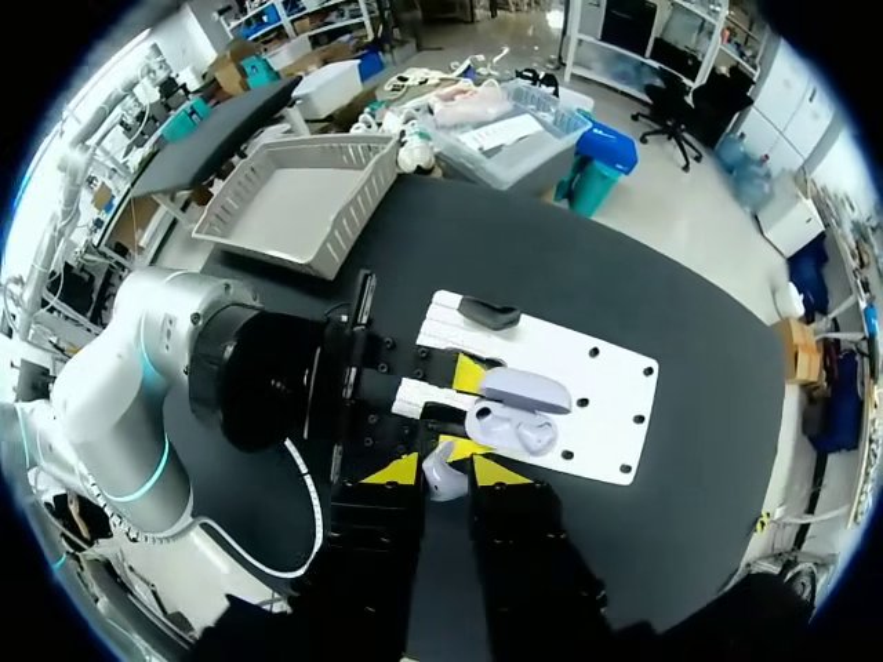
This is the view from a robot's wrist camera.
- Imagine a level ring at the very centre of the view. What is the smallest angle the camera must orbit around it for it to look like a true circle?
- approx. 19 deg
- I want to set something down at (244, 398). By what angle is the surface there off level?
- approx. 86 deg
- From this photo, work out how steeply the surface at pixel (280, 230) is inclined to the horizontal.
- approx. 0 deg
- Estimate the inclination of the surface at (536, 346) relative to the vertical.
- approx. 90 deg
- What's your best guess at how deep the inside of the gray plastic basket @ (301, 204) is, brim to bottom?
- approx. 7.7 cm
